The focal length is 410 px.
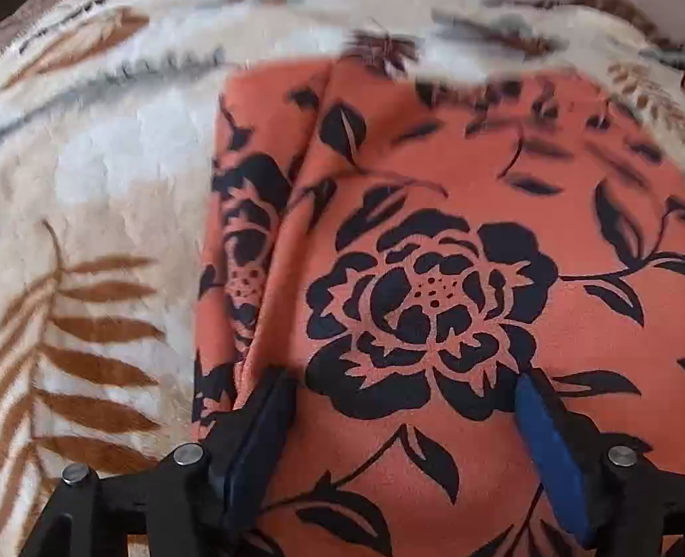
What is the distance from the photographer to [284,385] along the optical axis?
4.03 inches

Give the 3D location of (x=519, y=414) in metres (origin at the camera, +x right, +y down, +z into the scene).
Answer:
(0.047, 0.037, 0.098)

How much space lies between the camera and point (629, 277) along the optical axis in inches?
4.78

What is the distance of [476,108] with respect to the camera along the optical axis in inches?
6.75

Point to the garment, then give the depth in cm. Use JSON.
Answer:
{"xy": [458, 294], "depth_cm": 12.0}

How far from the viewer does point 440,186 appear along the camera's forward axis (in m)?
0.14

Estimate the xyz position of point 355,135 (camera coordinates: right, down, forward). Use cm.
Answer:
(0.4, -5.4, 14.8)

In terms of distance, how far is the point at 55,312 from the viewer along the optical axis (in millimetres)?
147

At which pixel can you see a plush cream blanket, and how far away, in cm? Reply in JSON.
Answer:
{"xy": [71, 186], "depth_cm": 19.2}

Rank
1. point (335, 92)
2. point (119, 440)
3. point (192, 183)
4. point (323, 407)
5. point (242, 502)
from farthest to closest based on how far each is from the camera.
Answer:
1. point (192, 183)
2. point (335, 92)
3. point (119, 440)
4. point (323, 407)
5. point (242, 502)

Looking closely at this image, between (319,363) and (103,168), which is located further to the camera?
(103,168)

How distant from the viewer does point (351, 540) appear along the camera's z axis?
85 millimetres

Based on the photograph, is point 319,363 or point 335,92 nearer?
point 319,363

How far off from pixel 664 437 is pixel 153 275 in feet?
0.67

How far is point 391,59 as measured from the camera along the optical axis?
0.27m

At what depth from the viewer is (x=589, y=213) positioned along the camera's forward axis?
136 millimetres

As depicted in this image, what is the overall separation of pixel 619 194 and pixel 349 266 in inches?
4.72

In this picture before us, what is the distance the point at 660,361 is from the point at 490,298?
66mm

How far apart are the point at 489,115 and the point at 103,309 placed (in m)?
0.19
